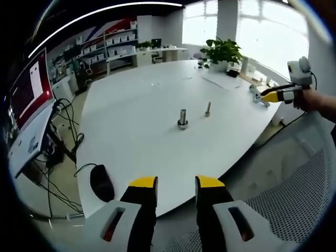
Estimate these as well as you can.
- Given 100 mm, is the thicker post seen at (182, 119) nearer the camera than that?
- No
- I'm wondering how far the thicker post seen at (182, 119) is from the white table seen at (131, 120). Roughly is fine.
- Approximately 200 mm.
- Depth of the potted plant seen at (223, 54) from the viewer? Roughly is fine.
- Somewhere near 765 mm.
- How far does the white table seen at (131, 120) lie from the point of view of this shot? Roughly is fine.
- Roughly 407 mm from the viewpoint.
